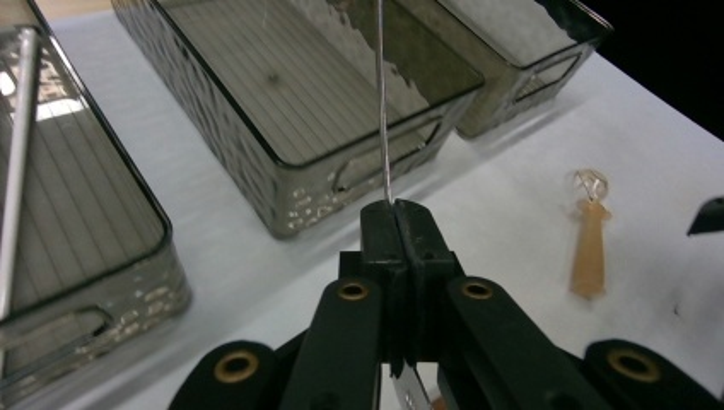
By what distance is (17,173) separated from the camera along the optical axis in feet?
0.686

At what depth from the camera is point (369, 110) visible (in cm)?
30.7

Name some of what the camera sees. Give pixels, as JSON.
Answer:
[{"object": "thin metal rod", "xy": [383, 101]}]

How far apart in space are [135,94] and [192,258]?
0.455ft

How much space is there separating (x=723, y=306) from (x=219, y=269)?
36.7cm

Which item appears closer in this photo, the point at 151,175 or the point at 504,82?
the point at 151,175

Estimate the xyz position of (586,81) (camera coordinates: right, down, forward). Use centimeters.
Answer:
(25.4, -14.1, 41.6)

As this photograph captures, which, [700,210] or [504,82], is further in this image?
[504,82]

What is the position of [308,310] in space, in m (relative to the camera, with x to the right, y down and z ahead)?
(-0.031, 0.059, 0.211)

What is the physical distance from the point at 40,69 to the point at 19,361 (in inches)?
8.19

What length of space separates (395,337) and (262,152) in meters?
0.121

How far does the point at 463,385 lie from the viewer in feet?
0.222

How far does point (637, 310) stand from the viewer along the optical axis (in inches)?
10.35

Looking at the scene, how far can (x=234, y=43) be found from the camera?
31.5cm

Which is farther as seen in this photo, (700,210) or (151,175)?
(151,175)

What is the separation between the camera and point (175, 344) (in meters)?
0.187

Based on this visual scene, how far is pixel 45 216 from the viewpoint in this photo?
0.665 feet

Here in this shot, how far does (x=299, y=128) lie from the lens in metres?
0.280
